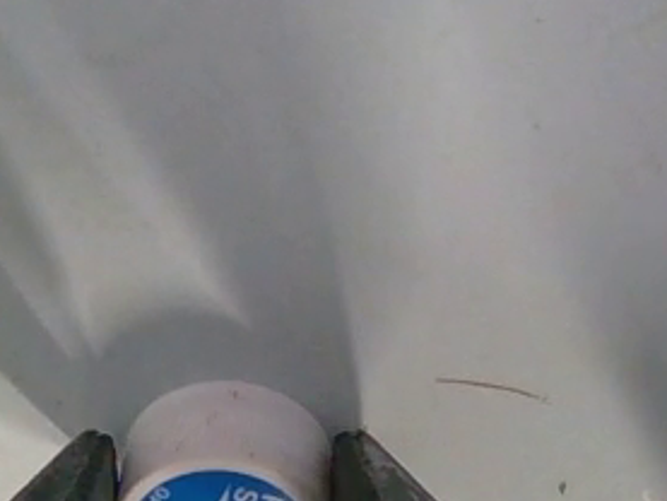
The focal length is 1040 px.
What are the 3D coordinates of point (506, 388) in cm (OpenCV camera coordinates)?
(2.3, 1.9, 14.4)

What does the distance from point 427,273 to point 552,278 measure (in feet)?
0.052

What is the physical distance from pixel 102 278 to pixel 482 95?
53mm

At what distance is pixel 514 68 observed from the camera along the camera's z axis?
0.122m

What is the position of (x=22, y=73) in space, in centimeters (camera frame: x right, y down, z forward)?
(-3.7, -2.1, 12.0)

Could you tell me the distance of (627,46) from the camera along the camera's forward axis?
0.121 meters

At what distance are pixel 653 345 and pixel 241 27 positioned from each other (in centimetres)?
6.9

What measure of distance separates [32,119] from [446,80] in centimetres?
4.9

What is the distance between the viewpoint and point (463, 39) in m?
0.120

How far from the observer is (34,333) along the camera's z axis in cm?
13.9

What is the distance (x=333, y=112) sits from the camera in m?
0.124

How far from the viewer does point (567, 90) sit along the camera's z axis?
0.124m

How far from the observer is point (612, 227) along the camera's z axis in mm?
133

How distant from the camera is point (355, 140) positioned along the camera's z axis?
12.6cm

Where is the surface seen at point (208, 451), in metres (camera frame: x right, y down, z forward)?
(-0.016, 0.026, 0.133)

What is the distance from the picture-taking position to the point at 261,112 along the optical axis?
0.406 feet

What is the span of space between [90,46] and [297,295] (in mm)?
41

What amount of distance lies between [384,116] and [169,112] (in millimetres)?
25
